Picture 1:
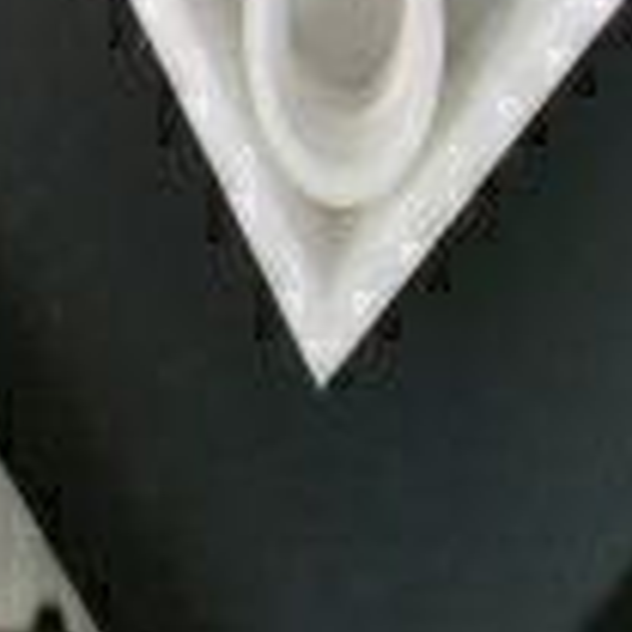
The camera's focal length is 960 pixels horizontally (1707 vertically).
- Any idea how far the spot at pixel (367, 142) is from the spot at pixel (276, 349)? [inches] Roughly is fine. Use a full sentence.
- The estimated distance from the spot at pixel (276, 349) to the spot at pixel (367, 142) is 2 inches.
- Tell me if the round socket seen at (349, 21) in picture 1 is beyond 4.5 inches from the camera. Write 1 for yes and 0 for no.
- 1
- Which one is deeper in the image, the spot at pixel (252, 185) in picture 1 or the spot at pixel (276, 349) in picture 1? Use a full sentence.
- Comparing the spot at pixel (252, 185) in picture 1 and the spot at pixel (276, 349) in picture 1, the more distant object is the spot at pixel (276, 349) in picture 1.
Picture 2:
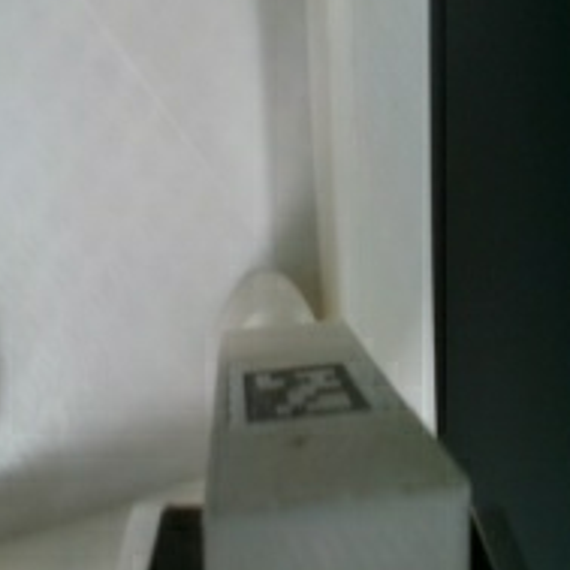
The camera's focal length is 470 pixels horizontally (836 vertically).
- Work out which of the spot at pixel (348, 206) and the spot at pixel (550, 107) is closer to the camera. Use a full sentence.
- From the camera's viewpoint, the closer of the spot at pixel (348, 206) and the spot at pixel (550, 107) is the spot at pixel (348, 206).
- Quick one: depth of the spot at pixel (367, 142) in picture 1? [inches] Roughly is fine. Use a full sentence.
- The spot at pixel (367, 142) in picture 1 lies at roughly 6 inches from the camera.
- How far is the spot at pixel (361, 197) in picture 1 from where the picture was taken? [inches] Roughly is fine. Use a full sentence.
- Seen from the camera, the spot at pixel (361, 197) in picture 1 lies at a depth of 6 inches.
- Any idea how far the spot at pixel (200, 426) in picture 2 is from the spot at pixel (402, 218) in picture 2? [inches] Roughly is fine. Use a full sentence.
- The spot at pixel (200, 426) in picture 2 and the spot at pixel (402, 218) in picture 2 are 3 inches apart.
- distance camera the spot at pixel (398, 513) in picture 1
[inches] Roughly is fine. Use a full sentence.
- The camera is separated from the spot at pixel (398, 513) in picture 1 by 8 inches.
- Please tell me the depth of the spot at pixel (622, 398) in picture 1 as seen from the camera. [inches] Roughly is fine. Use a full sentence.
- The camera depth at the spot at pixel (622, 398) in picture 1 is 7 inches.
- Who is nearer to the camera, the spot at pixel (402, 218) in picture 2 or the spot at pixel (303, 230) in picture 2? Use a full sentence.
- Between the spot at pixel (402, 218) in picture 2 and the spot at pixel (303, 230) in picture 2, the one more in the foreground is the spot at pixel (402, 218) in picture 2.
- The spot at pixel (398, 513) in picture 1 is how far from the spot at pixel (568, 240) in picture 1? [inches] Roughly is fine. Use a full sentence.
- The vector from the spot at pixel (568, 240) in picture 1 to the spot at pixel (398, 513) in picture 1 has a length of 2 inches.
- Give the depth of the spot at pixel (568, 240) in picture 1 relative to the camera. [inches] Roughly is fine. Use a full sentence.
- Seen from the camera, the spot at pixel (568, 240) in picture 1 lies at a depth of 7 inches.
